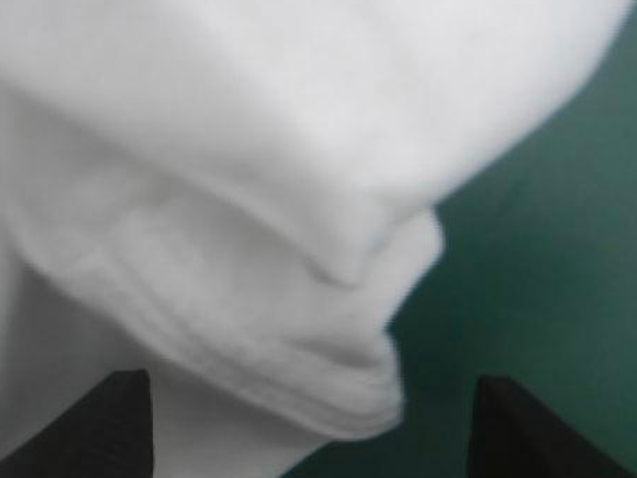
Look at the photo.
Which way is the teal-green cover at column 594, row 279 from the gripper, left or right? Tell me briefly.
In this image, the teal-green cover at column 594, row 279 sits on the gripper's right.
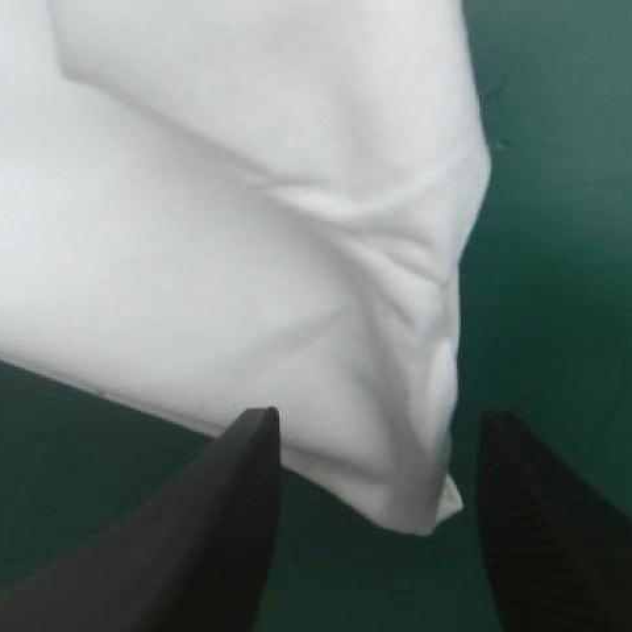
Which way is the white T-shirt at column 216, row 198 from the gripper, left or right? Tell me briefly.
In this image, the white T-shirt at column 216, row 198 sits on the gripper's left.
